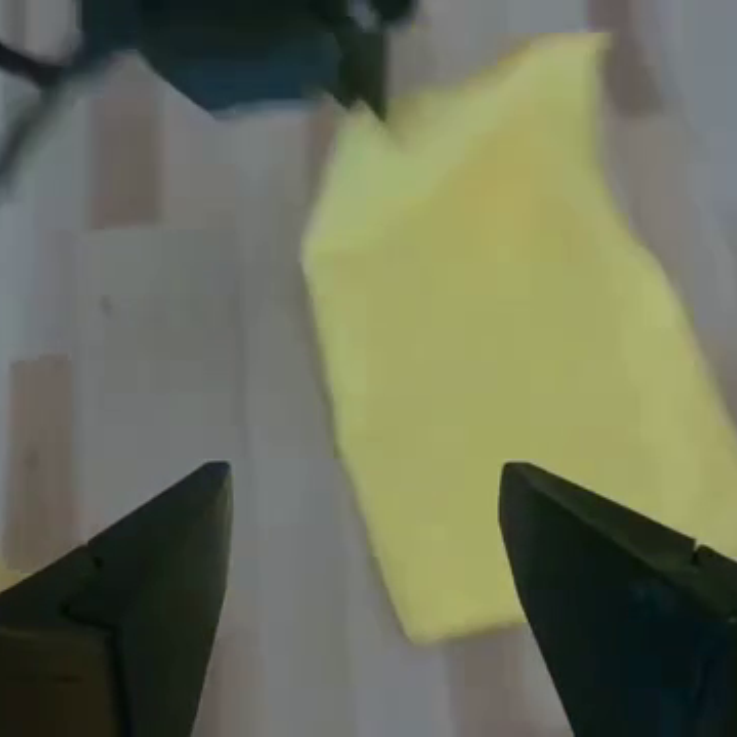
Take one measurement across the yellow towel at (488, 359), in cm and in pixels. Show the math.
Physical size ≈ 18.9 cm
Endpoints: (334, 416), (673, 293)
Apparent size = √((673 − 334)² + (416 − 293)²) = 361 px
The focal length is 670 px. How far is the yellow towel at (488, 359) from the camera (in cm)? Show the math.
Depth = focal length × physical size ÷ apparent size = 670 × 18.9 ÷ 361 = 35.1 cm
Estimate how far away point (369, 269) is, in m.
0.367
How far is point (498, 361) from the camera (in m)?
0.348
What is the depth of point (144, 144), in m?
0.404
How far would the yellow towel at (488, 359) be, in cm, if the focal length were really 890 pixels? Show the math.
Depth = focal length × physical size ÷ apparent size = 890 × 18.9 ÷ 361 = 46.6 cm
